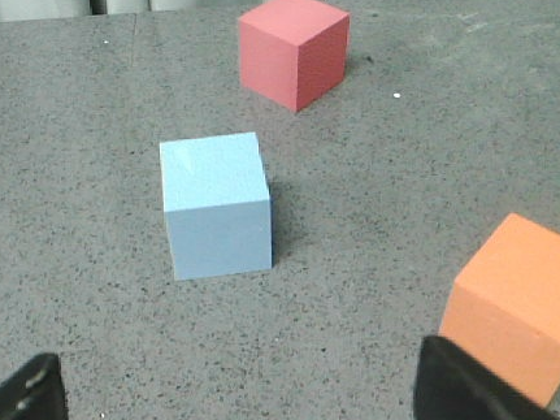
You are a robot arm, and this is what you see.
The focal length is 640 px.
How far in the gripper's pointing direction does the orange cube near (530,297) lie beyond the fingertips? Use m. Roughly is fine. 0.17 m more.
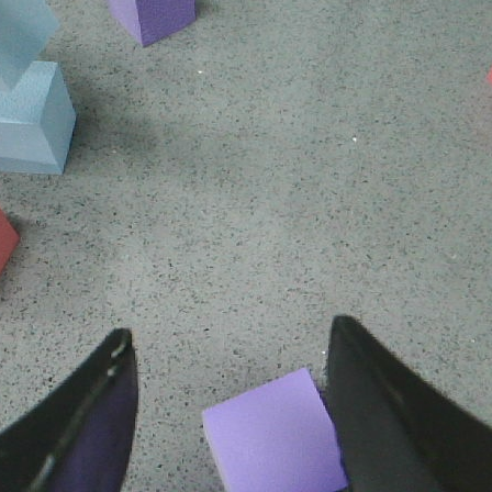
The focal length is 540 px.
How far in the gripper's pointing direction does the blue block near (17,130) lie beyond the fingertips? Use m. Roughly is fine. 0.28 m more.
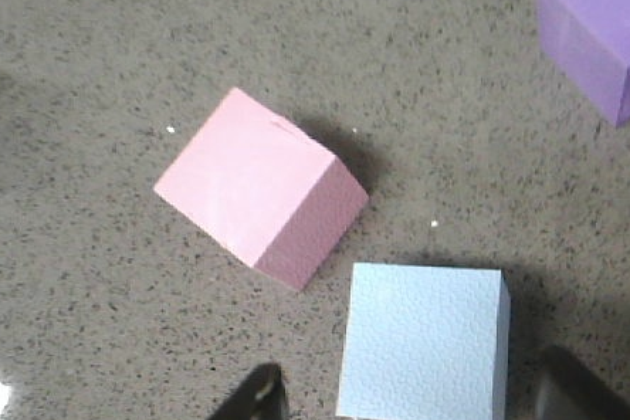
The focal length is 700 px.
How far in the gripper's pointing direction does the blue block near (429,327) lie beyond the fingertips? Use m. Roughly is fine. 0.14 m more.
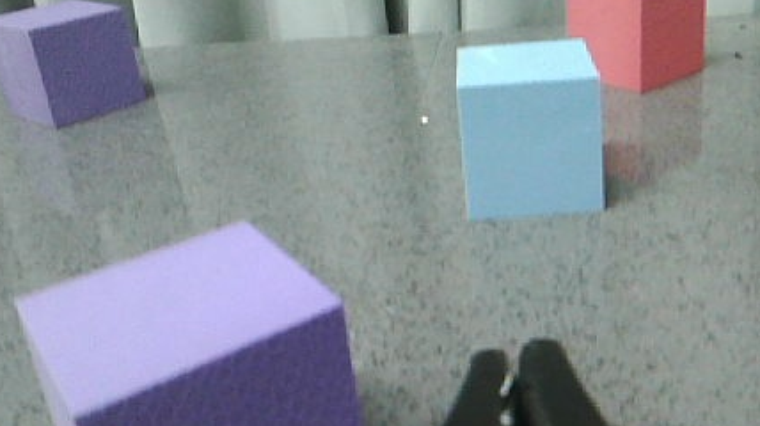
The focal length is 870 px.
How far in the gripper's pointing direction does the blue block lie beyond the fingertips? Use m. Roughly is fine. 0.25 m more.
